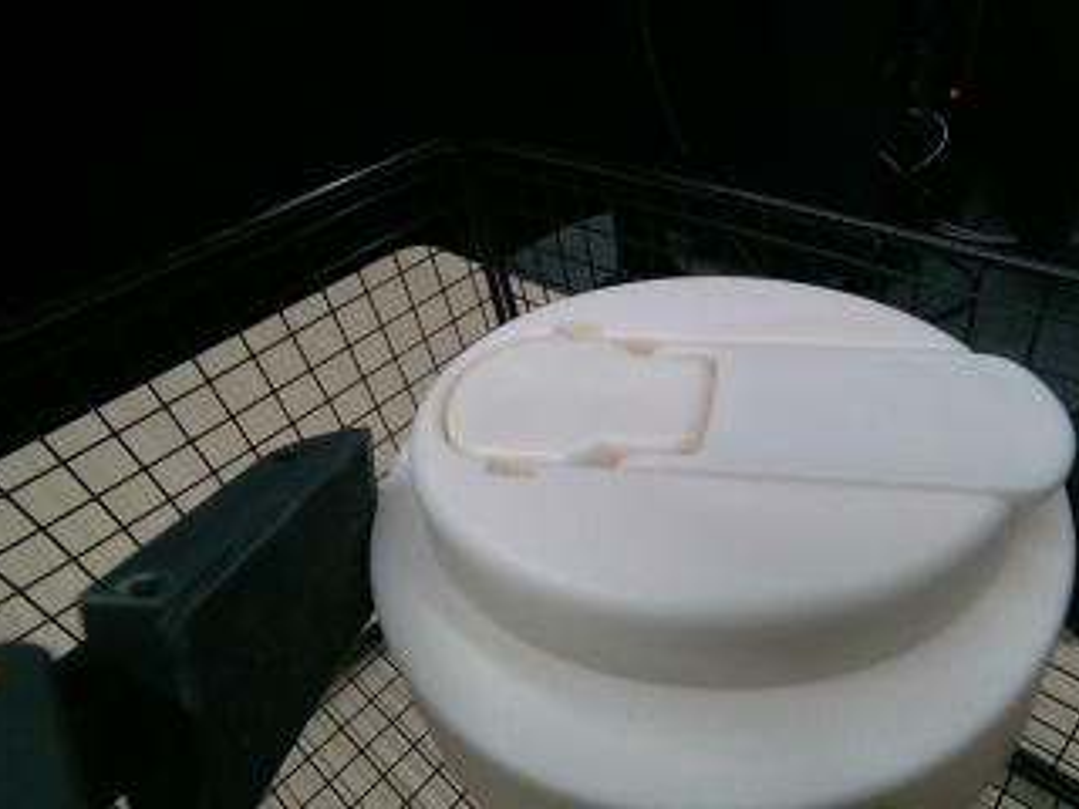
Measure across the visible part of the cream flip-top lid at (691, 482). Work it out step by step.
Actual size: about 5.9 cm
Opposite edges: (419, 482), (1060, 482)
Apparent size = 1060 - 419 = 641 px
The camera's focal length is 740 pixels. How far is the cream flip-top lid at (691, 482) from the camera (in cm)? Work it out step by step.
Distance from the camera = focal length * actual size / apparent size = 740 * 5.9 / 641 = 6.8 cm
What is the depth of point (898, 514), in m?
0.062
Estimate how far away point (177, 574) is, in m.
0.060
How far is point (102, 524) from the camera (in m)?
0.353
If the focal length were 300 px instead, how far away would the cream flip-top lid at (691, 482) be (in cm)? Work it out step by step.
Distance from the camera = focal length * actual size / apparent size = 300 * 5.9 / 641 = 2.8 cm
